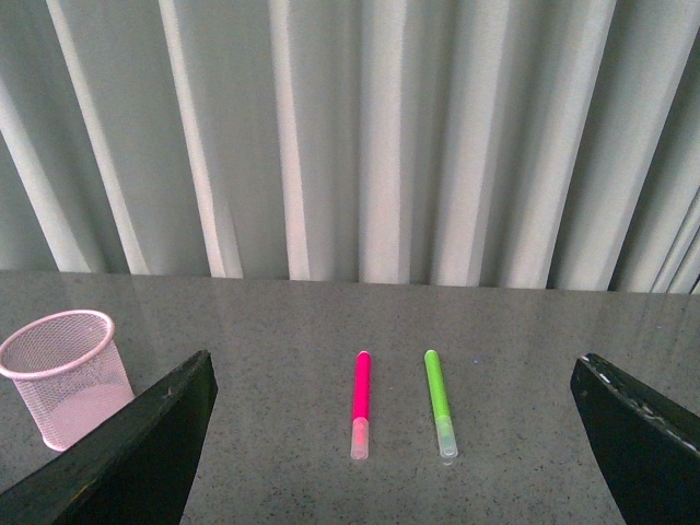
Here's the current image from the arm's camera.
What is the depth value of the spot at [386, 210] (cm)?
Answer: 60 cm.
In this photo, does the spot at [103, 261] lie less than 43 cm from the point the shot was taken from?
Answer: No.
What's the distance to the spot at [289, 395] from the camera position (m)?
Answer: 0.46 m.
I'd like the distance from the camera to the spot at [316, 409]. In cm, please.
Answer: 44 cm.
